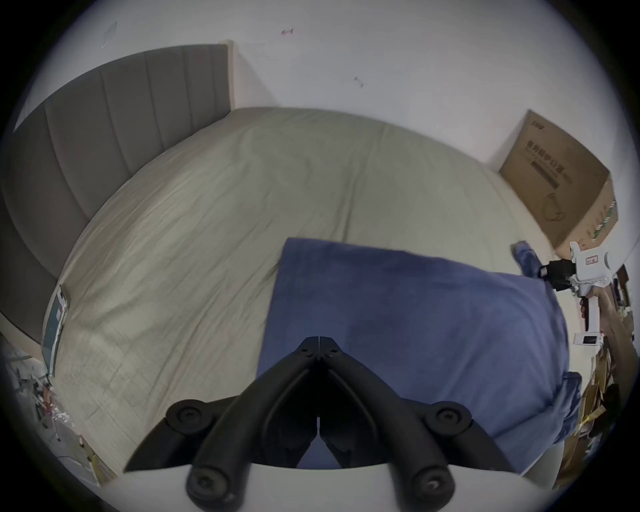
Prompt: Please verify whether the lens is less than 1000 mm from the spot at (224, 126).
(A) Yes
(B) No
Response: (A)

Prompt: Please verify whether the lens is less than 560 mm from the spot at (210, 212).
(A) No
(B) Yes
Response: (B)

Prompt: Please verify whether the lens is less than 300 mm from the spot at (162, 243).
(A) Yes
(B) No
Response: (A)

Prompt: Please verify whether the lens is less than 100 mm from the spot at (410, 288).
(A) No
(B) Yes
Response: (A)

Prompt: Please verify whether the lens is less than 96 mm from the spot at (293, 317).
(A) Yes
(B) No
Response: (B)

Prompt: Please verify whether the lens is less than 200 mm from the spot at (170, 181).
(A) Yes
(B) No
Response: (B)

